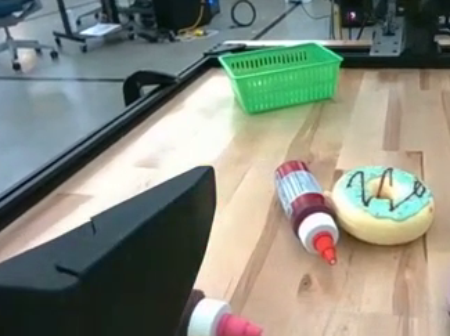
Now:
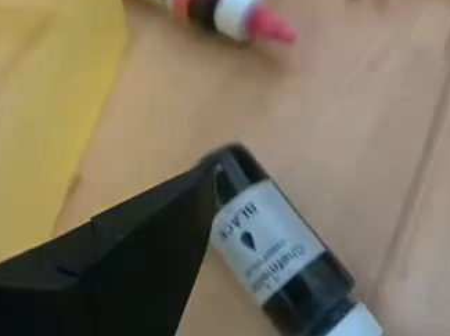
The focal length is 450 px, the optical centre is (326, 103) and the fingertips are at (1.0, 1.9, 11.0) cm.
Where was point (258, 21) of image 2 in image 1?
[227, 328]
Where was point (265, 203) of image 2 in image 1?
out of view
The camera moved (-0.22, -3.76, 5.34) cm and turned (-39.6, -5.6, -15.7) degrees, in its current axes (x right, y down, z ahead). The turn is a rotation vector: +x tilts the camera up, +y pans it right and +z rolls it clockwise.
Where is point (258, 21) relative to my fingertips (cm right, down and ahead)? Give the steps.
Same point in image 1: (227, 328)
Lens distortion: small
Corrected for the turn = (227, 328) rotated by (39.6, 5.6, 15.7) degrees = (268, -25)
Disparity in y = -25 - 21 = -46 px
Pixels from centre = -25 - 103 = -128 px
Depth = (focal length * move down - pixels from centre * move ahead) / disparity = (450 * (-3.76) - (-128) * 5.34) / (-46) = (-1692 - (-683.52)) / (-46) = -1008.48 / (-46) = 21.9 cm
Right of the camera = (x - centre x) * depth / focal length = (258 - 326) * 21.9 / 450 = -3.3 cm
Down from the camera = (y - centre y) * depth / focal length = (21 - 103) * 21.9 / 450 = -4.0 cm
From the fingertips = (right, down, depth) - fingertips = (-3.3, -4.0, 21.9) - (1.0, 1.9, 11.0) = (-4.3, -5.9, 10.9) cm
Between the fingers? no
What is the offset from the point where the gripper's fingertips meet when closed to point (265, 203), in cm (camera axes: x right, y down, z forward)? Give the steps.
Same point in image 1: out of view, so can't triangulate
Depth by eye ≈ 17.4 cm
Right of the camera = (x - centre x) * depth / focal length = (265 - 326) * 17.4 / 450 = -2.4 cm
Down from the camera = (y - centre y) * depth / focal length = (203 - 103) * 17.4 / 450 = 3.9 cm
From the fingertips = (right, down, depth) - fingertips = (-2.4, 3.9, 17.4) - (1.0, 1.9, 11.0) = (-3.4, 2.0, 6.4) cm
Between the fingers? no
